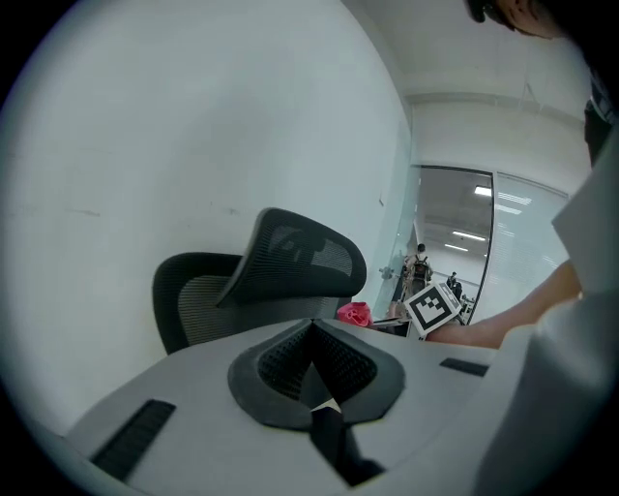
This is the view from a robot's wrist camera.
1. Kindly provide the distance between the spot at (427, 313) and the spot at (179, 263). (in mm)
Approximately 391 mm.
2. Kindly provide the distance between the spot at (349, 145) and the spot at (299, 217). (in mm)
Approximately 465 mm.
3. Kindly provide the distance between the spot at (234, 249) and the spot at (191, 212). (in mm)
Approximately 118 mm.
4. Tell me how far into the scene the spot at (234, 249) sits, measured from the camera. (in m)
0.305 m, roughly.
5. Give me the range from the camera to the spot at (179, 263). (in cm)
It's roughly 17.8 cm from the lens.
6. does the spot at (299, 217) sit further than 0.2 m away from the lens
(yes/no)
Yes.
